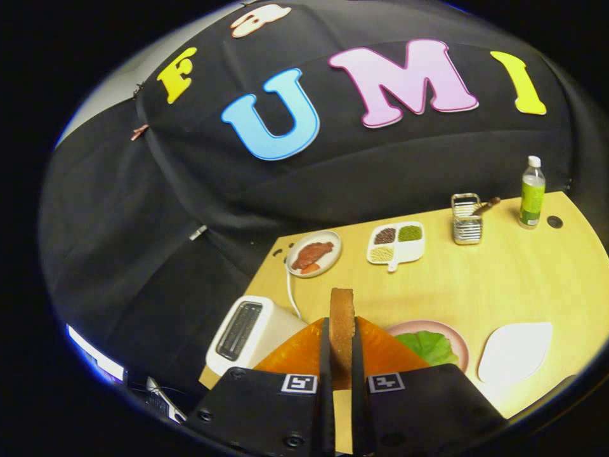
Could you estimate how much farther pixel (322, 305) is from the camera than pixel (464, 223)?
Answer:
114mm
Compared to pixel (434, 282), how much farther from the lens is pixel (209, 313)?
Answer:
530mm
Pixel (501, 190) — depth?
Answer:
429mm
Which is further into the scene, pixel (236, 116) or pixel (210, 171)?
Answer:
Pixel (210, 171)
In the actual world, pixel (209, 313) is how far from pixel (501, 190)?
Answer:
1379mm
